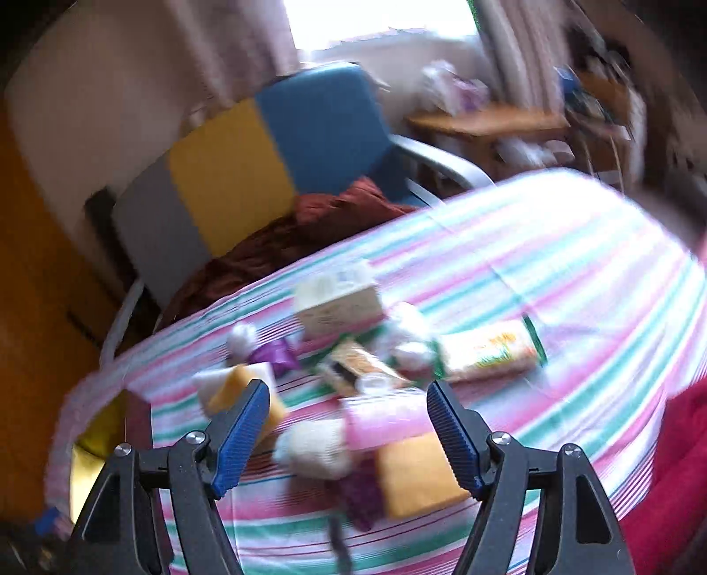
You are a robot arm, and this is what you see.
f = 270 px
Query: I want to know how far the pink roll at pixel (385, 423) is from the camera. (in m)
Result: 0.177 m
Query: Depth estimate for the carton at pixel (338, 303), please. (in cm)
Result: 29.9 cm
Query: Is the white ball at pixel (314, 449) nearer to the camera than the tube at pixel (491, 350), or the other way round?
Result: the white ball
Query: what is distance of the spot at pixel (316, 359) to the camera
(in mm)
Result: 309 mm
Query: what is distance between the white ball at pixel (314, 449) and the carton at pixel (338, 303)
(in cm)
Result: 15.9 cm
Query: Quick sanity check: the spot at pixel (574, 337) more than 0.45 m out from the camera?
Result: no
